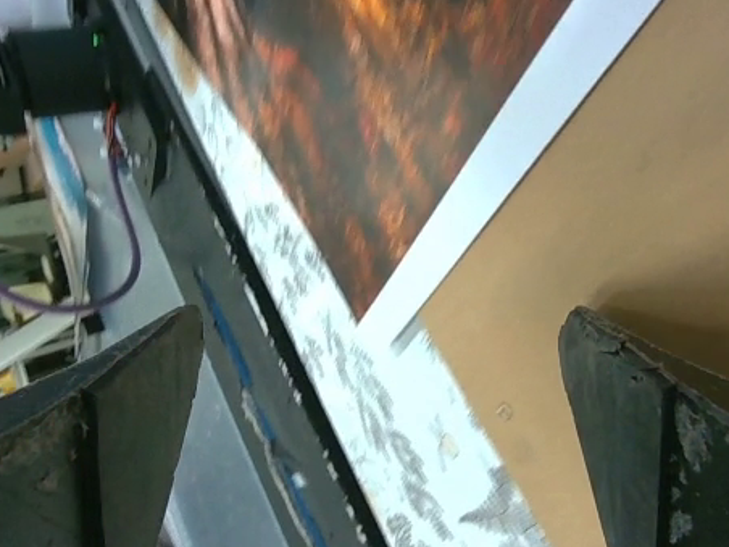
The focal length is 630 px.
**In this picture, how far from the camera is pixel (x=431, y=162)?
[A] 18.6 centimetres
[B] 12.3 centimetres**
[A] 18.6 centimetres

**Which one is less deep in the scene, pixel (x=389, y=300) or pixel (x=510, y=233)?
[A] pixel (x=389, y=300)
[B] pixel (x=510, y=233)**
[B] pixel (x=510, y=233)

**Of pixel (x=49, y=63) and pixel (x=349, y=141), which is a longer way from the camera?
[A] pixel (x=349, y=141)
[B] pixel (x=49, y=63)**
[B] pixel (x=49, y=63)

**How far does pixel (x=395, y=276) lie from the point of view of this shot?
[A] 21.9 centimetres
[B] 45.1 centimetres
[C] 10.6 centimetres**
[A] 21.9 centimetres

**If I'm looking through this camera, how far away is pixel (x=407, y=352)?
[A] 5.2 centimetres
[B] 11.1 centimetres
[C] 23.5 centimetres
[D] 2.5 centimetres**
[C] 23.5 centimetres

